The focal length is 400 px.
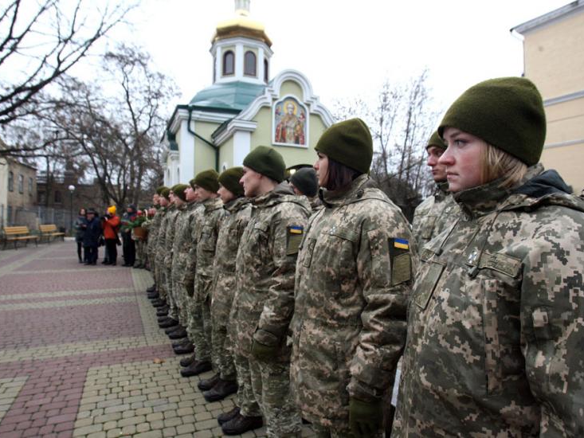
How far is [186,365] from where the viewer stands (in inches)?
195

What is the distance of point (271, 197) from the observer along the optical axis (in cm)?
323

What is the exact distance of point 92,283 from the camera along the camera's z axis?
11.0m

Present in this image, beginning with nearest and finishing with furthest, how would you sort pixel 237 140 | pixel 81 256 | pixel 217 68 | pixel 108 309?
pixel 108 309
pixel 81 256
pixel 237 140
pixel 217 68

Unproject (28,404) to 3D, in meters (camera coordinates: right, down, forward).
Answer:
(-2.59, 1.83, 3.99)

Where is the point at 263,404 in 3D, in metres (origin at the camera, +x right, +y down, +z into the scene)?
(-0.22, 1.40, 3.03)

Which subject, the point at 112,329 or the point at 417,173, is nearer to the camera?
the point at 112,329

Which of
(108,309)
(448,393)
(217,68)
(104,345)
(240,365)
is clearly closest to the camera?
(448,393)

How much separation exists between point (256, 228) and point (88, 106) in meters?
16.6

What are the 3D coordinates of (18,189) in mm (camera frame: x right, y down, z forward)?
(-27869, -2968, 41356)

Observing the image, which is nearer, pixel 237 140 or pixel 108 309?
pixel 108 309

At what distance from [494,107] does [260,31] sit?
30442 millimetres

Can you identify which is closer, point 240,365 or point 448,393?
point 448,393

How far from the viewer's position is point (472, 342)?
1.21 metres

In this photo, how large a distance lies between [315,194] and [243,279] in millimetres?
2303

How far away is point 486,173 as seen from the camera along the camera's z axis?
1.34 meters

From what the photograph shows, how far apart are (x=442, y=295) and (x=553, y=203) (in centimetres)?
43

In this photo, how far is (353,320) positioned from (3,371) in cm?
485

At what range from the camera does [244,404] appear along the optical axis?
3514 millimetres

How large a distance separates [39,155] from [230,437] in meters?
17.6

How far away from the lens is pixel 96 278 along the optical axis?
1183cm

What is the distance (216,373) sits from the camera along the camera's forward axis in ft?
14.3

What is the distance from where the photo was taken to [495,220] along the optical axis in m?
1.29
